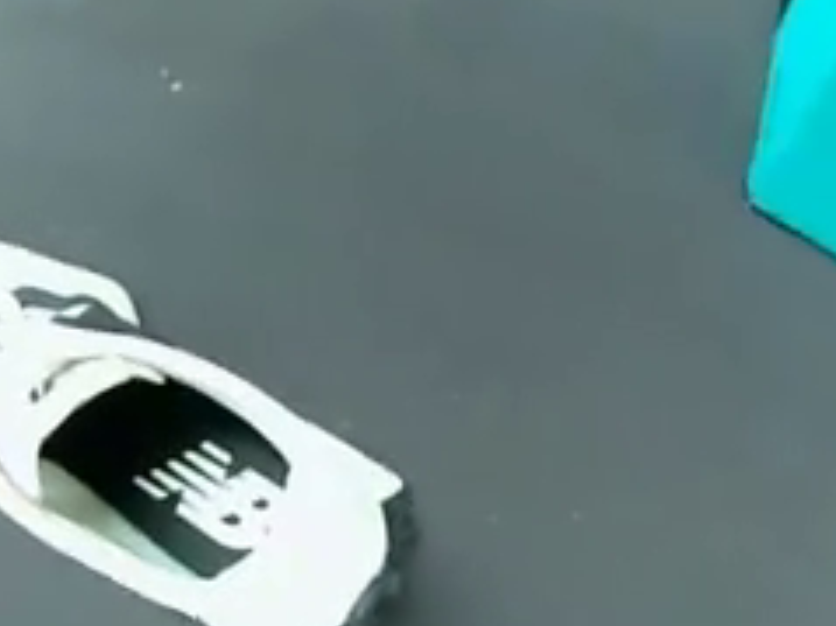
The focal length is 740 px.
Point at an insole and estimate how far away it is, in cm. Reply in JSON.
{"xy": [194, 477], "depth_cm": 27.4}
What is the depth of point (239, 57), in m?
0.360
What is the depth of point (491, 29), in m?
0.345
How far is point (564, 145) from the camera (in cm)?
32.5
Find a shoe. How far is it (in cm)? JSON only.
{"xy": [8, 361], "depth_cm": 23.1}
